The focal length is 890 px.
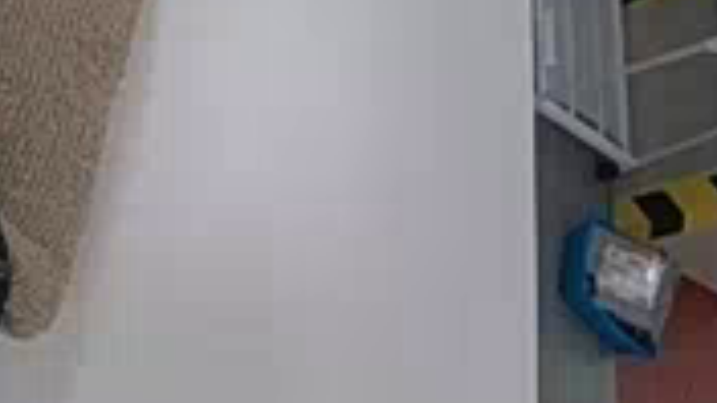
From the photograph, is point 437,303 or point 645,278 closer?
point 437,303

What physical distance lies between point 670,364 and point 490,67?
2.005m

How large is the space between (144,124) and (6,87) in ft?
0.185

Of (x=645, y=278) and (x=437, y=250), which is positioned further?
(x=645, y=278)

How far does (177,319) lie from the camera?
0.280 metres

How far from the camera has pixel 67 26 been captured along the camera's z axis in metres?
0.260

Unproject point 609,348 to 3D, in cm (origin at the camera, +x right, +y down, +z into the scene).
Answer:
(57.3, 34.1, 205.8)

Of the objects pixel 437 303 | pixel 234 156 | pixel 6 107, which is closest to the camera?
pixel 6 107

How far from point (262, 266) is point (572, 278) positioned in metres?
1.733

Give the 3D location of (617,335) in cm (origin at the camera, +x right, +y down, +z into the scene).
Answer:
(56.8, 30.0, 197.9)

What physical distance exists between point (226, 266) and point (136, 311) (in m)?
0.040

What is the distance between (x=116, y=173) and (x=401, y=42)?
171 millimetres

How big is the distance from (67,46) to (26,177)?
0.144 ft

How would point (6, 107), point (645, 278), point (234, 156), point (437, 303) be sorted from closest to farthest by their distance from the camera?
point (6, 107) → point (234, 156) → point (437, 303) → point (645, 278)

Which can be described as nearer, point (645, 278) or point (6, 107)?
point (6, 107)

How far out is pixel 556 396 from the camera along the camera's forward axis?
186.2 centimetres

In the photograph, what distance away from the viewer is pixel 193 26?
1.039ft

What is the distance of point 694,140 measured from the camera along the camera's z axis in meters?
2.052

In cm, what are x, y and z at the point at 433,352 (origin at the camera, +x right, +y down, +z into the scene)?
(3.1, 6.3, 36.7)

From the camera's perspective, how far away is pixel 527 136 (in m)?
0.460

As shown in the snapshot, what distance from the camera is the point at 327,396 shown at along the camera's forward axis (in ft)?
1.047

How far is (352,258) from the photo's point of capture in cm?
34.6

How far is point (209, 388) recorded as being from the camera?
0.282 metres
